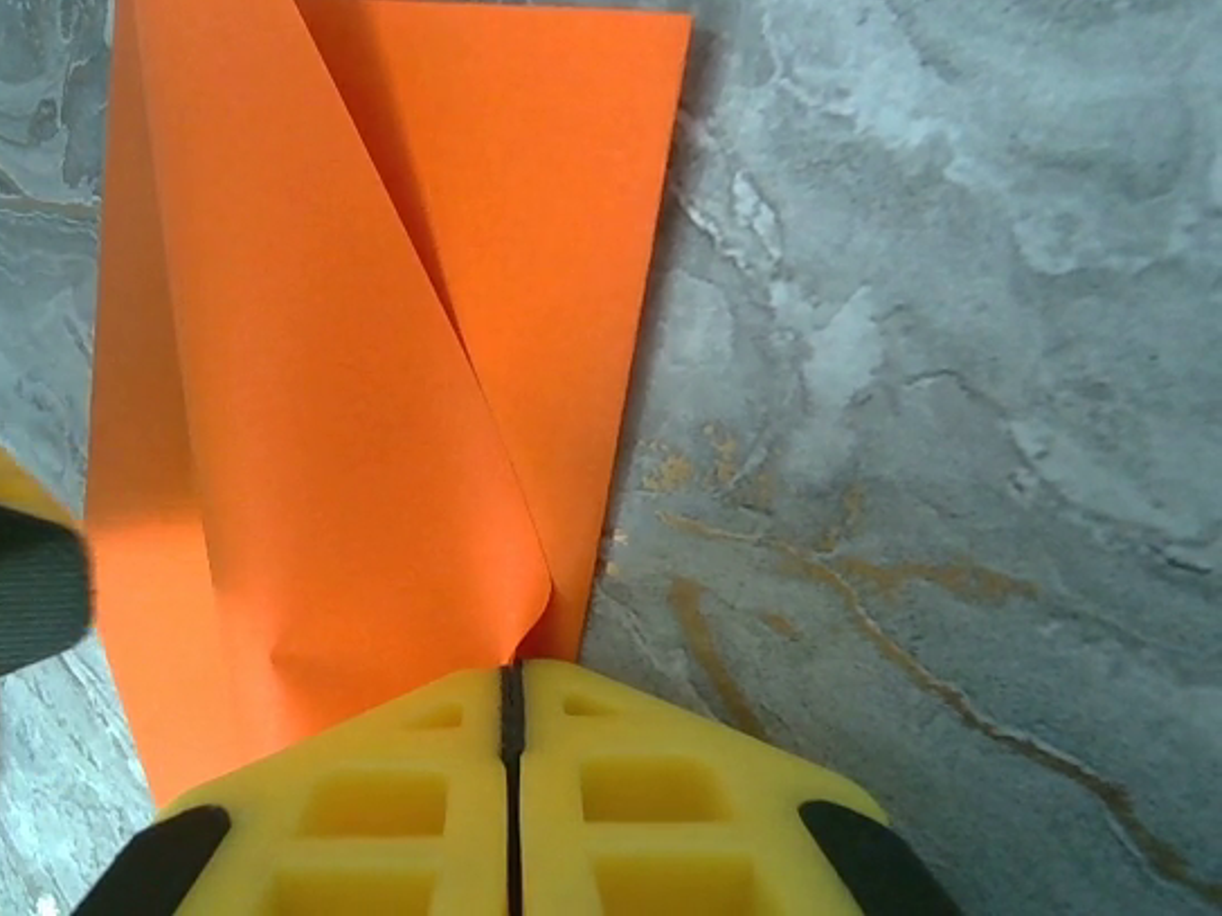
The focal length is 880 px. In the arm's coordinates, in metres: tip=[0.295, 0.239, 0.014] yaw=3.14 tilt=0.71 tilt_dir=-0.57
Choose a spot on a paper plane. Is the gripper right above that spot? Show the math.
Paper plane: pixel (320, 354)
Spot straight below the gripper: (532, 697)
Offset right in the image: about -0.021 m
Offset up in the image: about 0.037 m
Image right, in the arm's axes = (cos(yaw), sin(yaw)) = (cos(3.14), sin(3.14)) = (-1.000, 0.002)
Image up, in the arm's axes = (-sin(yaw), cos(yaw)) = (-0.002, -1.000)
Move = offset right * image right + offset up * image up = -0.021 * (-1.000, 0.002) + 0.037 * (-0.002, -1.000) = (0.021, -0.037) m
Target = tip + move = (0.295, 0.239) + (0.021, -0.037) = (0.316, 0.202) m
Length of the move = sqrt(0.021^2 + (-0.037)^2) = 0.043 m
Lined up (within 0.02 m)? 0.043 >= 0.02, so no
